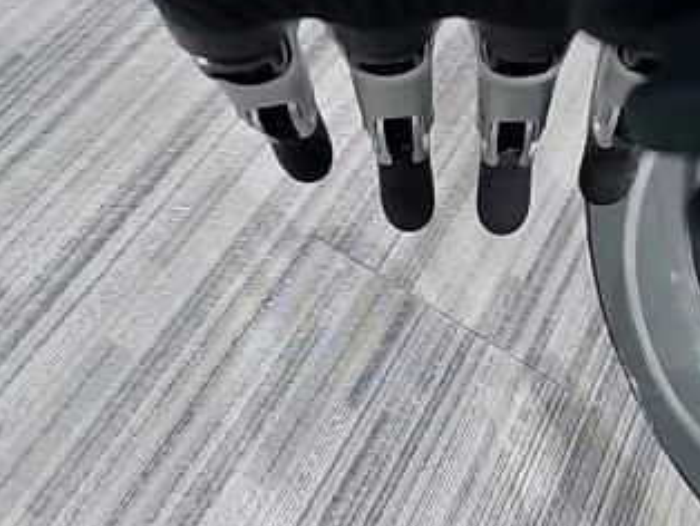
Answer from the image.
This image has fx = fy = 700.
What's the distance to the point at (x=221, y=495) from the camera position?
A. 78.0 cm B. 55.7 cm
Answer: B
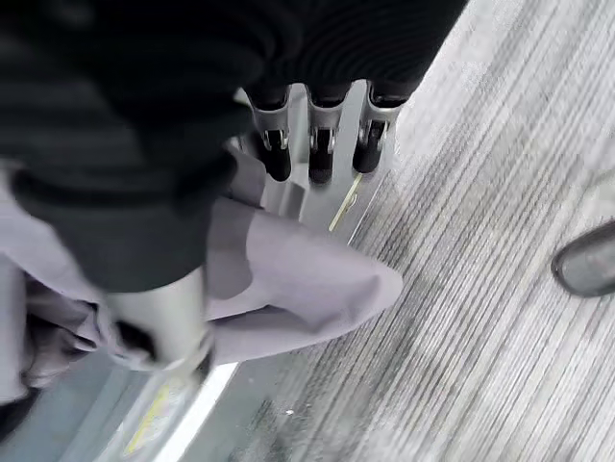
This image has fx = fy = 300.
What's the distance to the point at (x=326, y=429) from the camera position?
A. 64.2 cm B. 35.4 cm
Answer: B
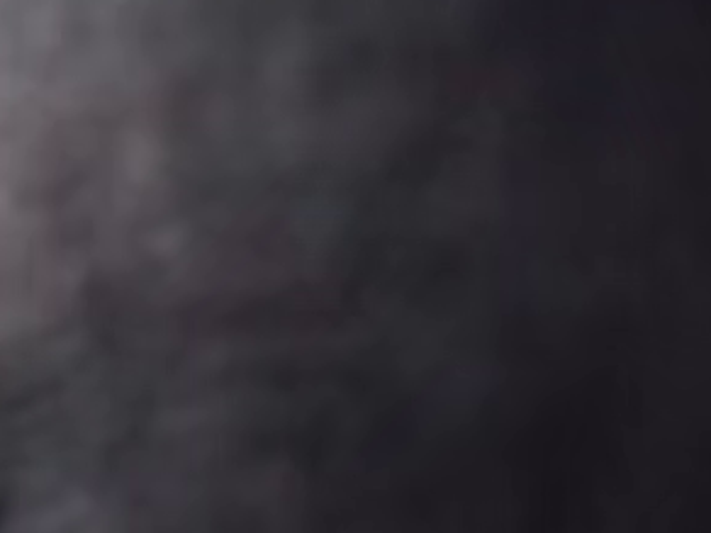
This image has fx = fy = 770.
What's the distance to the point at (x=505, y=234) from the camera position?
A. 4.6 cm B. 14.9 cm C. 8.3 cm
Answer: C
